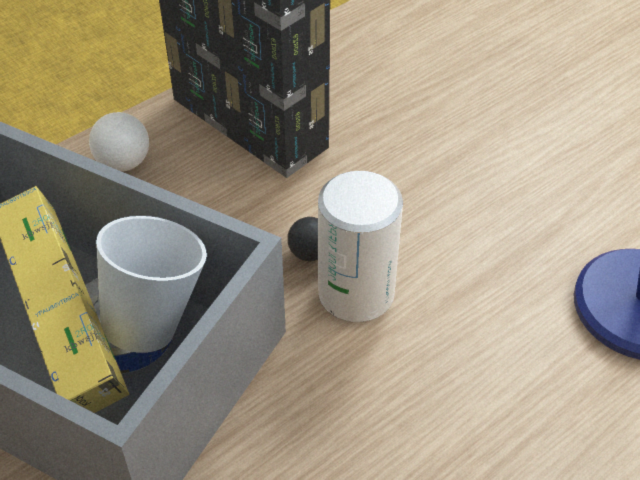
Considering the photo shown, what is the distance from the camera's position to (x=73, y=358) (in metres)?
0.685

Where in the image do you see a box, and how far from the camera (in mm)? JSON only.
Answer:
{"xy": [58, 304], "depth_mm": 709}

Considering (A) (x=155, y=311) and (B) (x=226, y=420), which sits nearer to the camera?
(A) (x=155, y=311)

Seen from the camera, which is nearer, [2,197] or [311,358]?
[311,358]

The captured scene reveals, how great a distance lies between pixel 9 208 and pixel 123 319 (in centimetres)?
14.3

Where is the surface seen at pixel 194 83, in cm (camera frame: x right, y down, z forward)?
(-12.5, -15.6, 95.1)

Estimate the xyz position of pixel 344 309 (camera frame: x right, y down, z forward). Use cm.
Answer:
(2.0, 5.8, 79.6)

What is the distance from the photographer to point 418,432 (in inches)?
29.20

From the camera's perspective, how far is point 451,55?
1.053m

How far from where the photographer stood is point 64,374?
0.680 m

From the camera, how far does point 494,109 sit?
3.258 feet

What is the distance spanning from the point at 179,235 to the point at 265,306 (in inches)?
3.40

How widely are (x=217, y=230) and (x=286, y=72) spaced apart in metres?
0.180

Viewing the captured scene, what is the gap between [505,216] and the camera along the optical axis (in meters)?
0.893

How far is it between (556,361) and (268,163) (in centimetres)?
33.6

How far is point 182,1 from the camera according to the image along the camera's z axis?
34.69 inches

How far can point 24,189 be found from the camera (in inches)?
32.93

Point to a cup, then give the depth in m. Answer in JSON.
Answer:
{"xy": [140, 299], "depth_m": 0.687}
